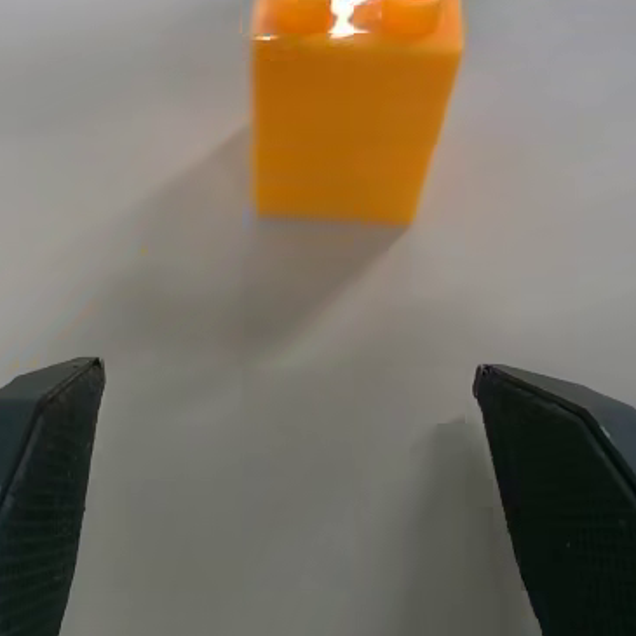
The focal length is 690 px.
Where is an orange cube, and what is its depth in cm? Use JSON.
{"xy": [356, 30], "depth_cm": 10.3}
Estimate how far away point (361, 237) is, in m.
0.130
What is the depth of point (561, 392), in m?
0.081
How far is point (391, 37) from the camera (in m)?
0.102
